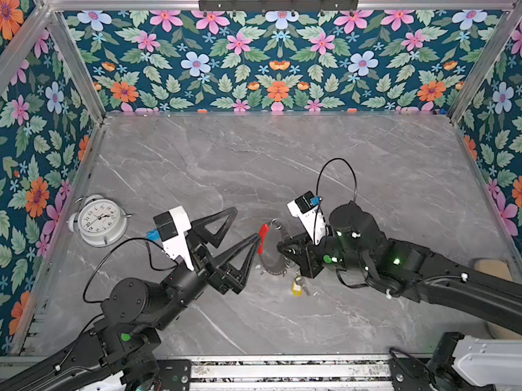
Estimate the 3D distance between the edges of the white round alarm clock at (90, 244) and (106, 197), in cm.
12.1
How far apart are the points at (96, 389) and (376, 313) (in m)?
0.582
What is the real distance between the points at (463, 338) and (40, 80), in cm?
110.1
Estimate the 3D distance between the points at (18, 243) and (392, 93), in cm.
113.2
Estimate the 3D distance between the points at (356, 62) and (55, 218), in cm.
97.3
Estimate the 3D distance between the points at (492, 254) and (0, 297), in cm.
116.4
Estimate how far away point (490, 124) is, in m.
1.101
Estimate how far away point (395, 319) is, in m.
0.835
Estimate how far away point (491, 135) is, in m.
1.094
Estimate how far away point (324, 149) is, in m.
1.146
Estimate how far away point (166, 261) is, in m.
0.559
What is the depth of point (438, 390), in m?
0.726
